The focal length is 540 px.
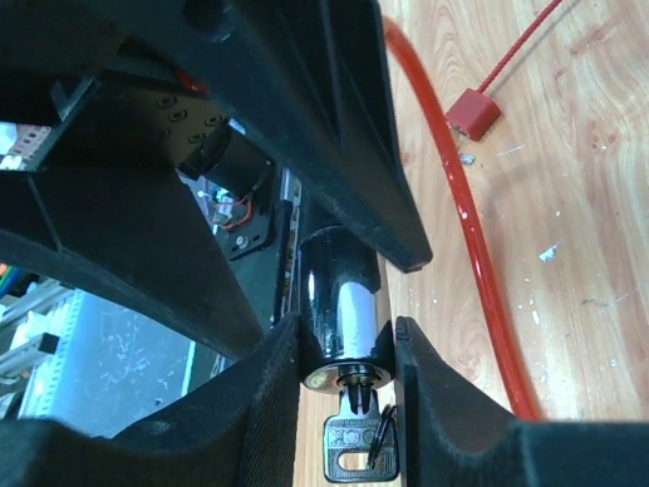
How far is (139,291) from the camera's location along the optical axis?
0.163 m

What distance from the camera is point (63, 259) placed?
0.156 metres

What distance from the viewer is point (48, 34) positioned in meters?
0.128

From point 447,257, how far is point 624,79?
16.8cm

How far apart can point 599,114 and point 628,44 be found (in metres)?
0.055

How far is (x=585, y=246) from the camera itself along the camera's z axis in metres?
0.315

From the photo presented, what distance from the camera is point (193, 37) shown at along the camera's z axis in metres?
0.107

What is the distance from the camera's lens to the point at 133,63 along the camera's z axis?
0.153 m

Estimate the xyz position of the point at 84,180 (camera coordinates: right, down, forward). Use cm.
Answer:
(-7.3, -1.9, 17.4)

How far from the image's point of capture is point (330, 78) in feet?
0.433

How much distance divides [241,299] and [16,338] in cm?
97.5

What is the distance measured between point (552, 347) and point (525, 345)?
17 millimetres

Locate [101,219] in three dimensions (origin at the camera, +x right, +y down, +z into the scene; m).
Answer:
(-0.067, -0.007, 0.169)

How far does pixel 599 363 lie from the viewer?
280 mm

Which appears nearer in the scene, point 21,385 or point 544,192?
point 544,192

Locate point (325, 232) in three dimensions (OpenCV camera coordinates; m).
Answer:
(0.001, -0.003, 0.148)

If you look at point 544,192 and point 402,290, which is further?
point 402,290

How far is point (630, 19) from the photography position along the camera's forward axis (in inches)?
14.15

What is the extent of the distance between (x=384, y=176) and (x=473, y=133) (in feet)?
0.963

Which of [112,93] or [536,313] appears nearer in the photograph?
[112,93]

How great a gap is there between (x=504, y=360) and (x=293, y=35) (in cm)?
24.9

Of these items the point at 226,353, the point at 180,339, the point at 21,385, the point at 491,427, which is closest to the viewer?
the point at 491,427

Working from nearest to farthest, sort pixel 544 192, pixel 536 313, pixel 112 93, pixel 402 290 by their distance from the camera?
pixel 112 93, pixel 536 313, pixel 544 192, pixel 402 290
